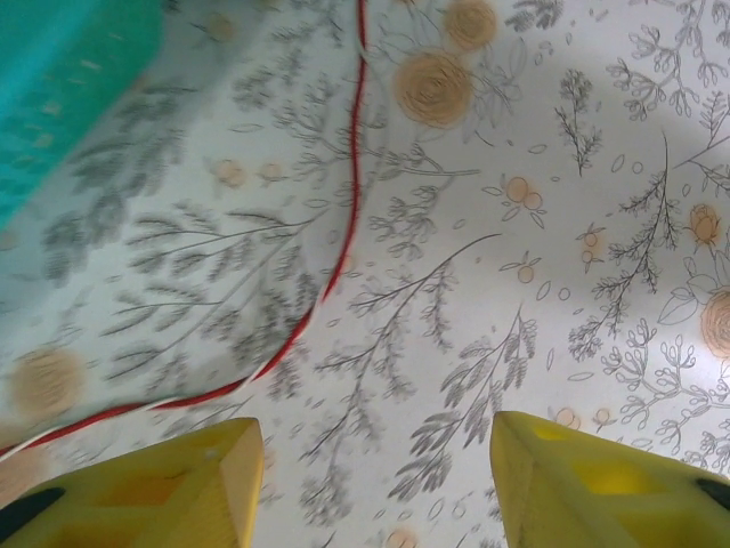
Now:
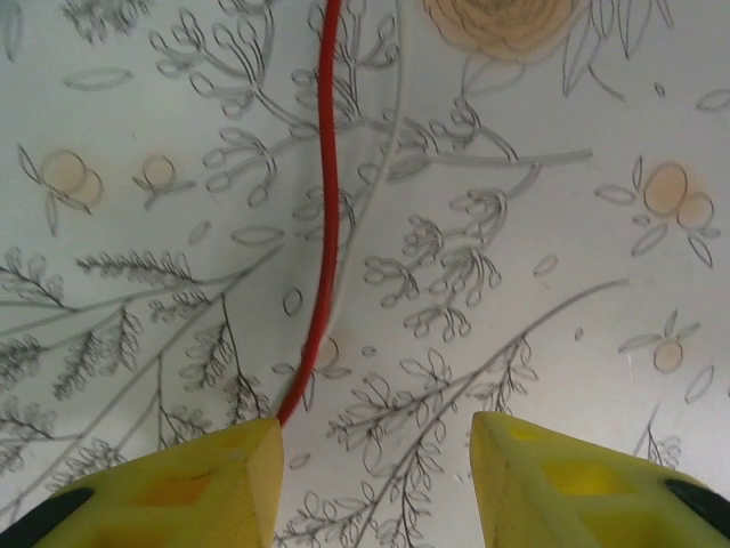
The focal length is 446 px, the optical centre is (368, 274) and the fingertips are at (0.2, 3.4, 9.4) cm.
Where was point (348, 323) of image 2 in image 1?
[360, 249]
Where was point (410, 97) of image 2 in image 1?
[391, 142]
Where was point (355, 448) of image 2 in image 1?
[362, 316]
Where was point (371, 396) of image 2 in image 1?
[371, 288]
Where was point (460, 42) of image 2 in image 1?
[414, 118]
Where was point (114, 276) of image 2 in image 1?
[245, 220]
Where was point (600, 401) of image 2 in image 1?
[491, 297]
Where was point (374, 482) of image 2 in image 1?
[372, 337]
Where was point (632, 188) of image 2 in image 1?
[500, 188]
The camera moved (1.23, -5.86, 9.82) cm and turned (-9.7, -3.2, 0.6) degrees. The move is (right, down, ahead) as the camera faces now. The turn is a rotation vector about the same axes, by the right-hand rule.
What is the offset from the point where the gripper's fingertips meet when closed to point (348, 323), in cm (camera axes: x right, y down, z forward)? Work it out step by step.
Same point in image 1: (360, 249)
Lens distortion: small
With the camera's turn undone = (360, 249) rotated by (9.7, 3.2, -0.6) degrees = (384, 172)
Shift in y = 172 - 323 = -151 px
Pixels from centre = 172 - 274 = -102 px
Depth = (focal length * move down - pixels from centre * move ahead) / shift = (446 * (-5.86) - (-102) * 9.82) / (-151) = (-2613.56 - (-1001.64)) / (-151) = -1611.92 / (-151) = 10.7 cm
Right of the camera = (x - centre x) * depth / focal length = (348 - 368) * 10.7 / 446 = -0.5 cm
Down from the camera = (y - centre y) * depth / focal length = (323 - 274) * 10.7 / 446 = 1.2 cm
From the fingertips = (right, down, depth) - fingertips = (-0.5, 1.2, 10.7) - (0.2, 3.4, 9.4) = (-0.7, -2.2, 1.3) cm
Is that point where the fingertips would close? no
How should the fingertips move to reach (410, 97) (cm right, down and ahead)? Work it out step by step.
Same point in image 1: (391, 142)
Lens distortion: small
With the camera's turn undone = (391, 142) rotated by (9.7, 3.2, -0.6) degrees = (417, 53)
Shift in y = 53 - 97 = -44 px
Pixels from centre = 53 - 274 = -221 px
Depth = (focal length * move down - pixels from centre * move ahead) / shift = (446 * (-5.86) - (-221) * 9.82) / (-44) = (-2613.56 - (-2170.22)) / (-44) = -443.34 / (-44) = 10.1 cm
Right of the camera = (x - centre x) * depth / focal length = (410 - 368) * 10.1 / 446 = 1.0 cm
Down from the camera = (y - centre y) * depth / focal length = (97 - 274) * 10.1 / 446 = -4.0 cm
From the fingertips = (right, down, depth) - fingertips = (1.0, -4.0, 10.1) - (0.2, 3.4, 9.4) = (0.8, -7.4, 0.7) cm
Is that point where the fingertips would close? no
